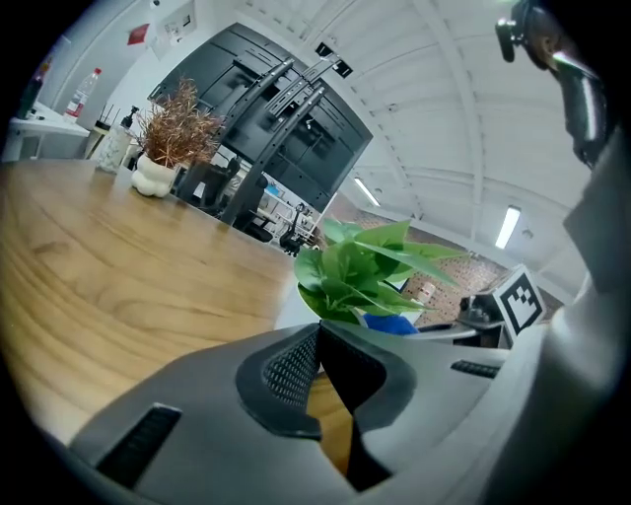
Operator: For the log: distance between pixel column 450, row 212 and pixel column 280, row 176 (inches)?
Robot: Approximately 151.0 in
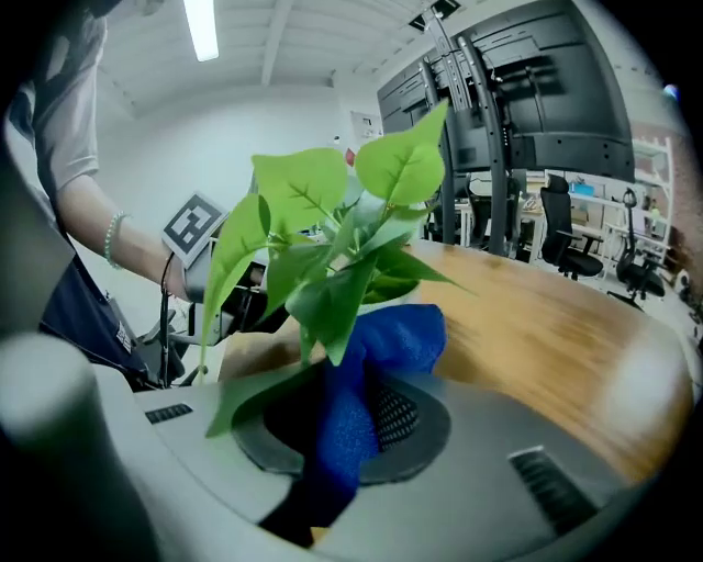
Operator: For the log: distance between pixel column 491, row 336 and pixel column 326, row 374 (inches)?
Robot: Approximately 7.6 in
